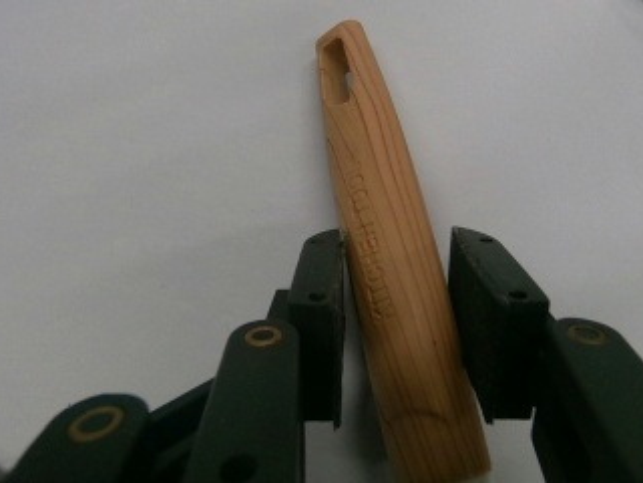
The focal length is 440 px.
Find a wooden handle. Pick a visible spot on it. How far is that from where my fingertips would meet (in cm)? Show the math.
Where the fingertips would meet: pixel (391, 266), depth ≈ 11.2 cm
Wooden handle: pixel (392, 272), depth ≈ 8.6 cm
Forward = object depth − fingertip depth = 8.6 − 11.2 = -2.6 cm
Right of the fingertips ≈ -0.2 cm
Down from the fingertips ≈ 0.0 cm
Distance = √(forward² + right² + down²) = √((-2.6)² + (-0.2)² + 0.0²) = 2.6 cm
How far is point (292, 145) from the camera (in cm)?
12.4
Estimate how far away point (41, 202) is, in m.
0.118
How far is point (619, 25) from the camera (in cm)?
13.8
